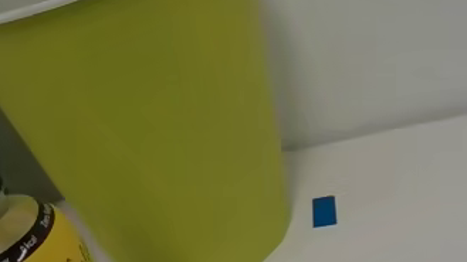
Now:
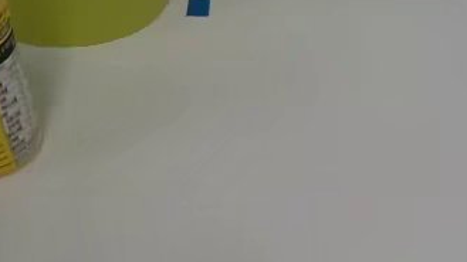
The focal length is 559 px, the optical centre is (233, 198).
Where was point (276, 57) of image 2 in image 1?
out of view
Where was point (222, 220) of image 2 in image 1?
out of view
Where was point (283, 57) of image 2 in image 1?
out of view
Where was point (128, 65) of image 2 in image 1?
out of view
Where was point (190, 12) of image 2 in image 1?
[316, 221]
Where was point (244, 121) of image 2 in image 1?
out of view
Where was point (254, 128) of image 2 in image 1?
out of view
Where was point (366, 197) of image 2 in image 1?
out of view
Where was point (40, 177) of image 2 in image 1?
out of view
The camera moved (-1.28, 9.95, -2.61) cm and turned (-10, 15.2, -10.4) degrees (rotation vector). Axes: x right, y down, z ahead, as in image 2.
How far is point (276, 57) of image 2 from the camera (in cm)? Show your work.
In image 1: out of view, so can't triangulate
Estimated depth ~ 42.5 cm
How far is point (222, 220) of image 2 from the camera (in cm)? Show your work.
In image 1: out of view, so can't triangulate
Estimated depth ~ 30.9 cm
